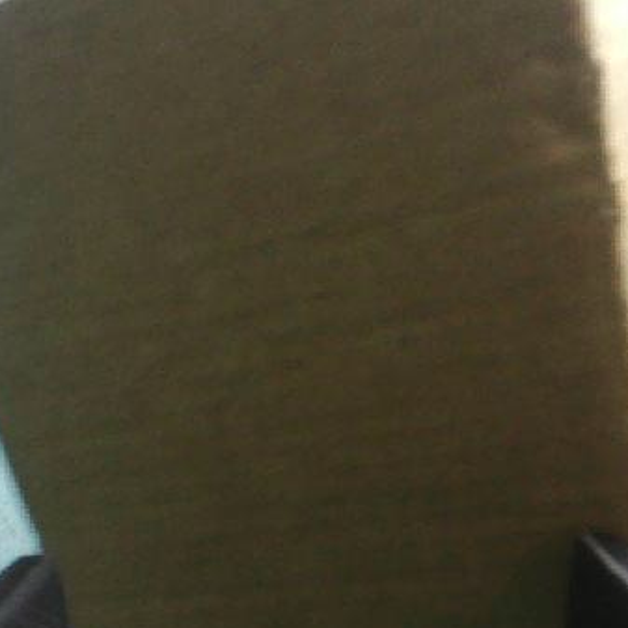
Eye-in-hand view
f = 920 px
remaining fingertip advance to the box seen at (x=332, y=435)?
0.4 in

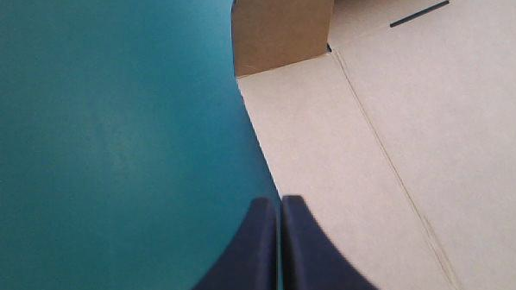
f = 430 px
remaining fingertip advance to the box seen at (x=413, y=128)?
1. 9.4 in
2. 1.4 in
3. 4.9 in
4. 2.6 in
1

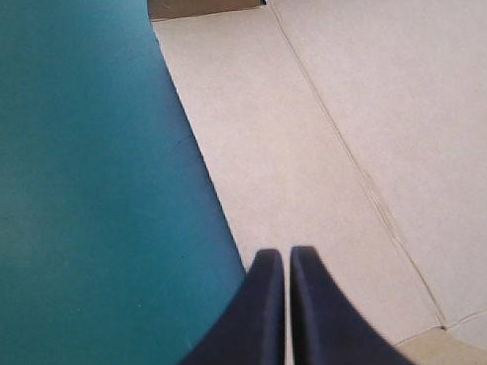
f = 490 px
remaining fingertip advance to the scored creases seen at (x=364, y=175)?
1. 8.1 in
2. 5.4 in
1

